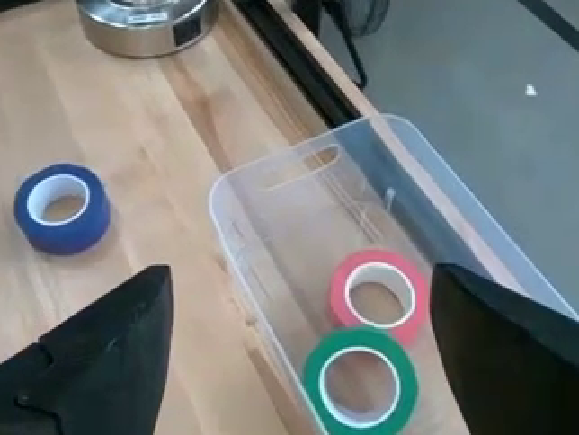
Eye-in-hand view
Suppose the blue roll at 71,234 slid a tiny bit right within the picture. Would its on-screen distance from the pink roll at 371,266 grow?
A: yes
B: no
B
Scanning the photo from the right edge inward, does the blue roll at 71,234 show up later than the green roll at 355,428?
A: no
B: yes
B
